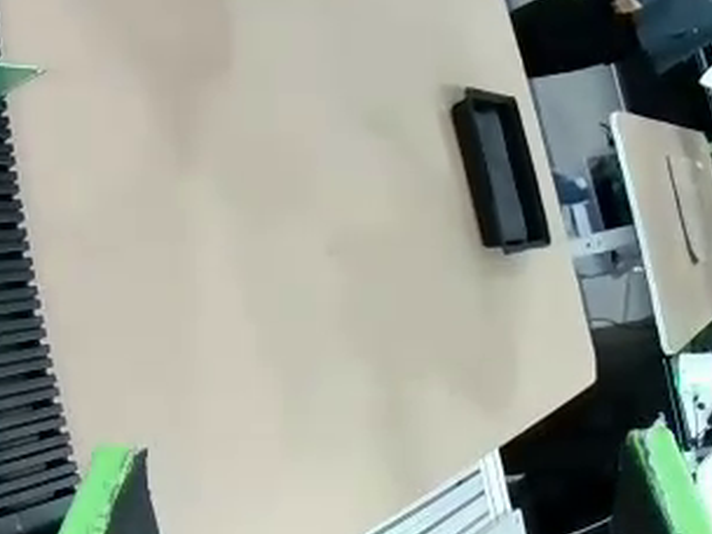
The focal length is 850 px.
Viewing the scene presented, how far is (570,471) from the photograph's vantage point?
216.0cm

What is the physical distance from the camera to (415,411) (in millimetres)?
745

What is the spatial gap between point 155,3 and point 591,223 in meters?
1.885

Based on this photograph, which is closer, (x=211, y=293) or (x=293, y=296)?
(x=211, y=293)

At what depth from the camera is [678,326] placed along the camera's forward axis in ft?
6.686

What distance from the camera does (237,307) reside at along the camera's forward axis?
58.9cm

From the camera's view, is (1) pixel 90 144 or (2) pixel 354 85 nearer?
(1) pixel 90 144

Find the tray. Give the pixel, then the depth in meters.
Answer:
[502, 169], 0.988 meters

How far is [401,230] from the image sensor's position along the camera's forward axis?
79.0 cm

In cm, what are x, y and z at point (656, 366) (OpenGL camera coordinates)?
(74.9, -25.5, -202.5)

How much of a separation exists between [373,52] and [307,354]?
0.331 meters

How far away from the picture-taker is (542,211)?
101.4cm

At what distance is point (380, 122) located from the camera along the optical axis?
31.43 inches

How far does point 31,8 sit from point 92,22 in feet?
0.160

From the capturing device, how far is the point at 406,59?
0.866 meters

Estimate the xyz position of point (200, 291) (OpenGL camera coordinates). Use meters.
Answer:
(-0.104, -0.017, -0.563)

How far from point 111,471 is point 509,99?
37.04 inches

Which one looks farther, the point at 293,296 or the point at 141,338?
the point at 293,296
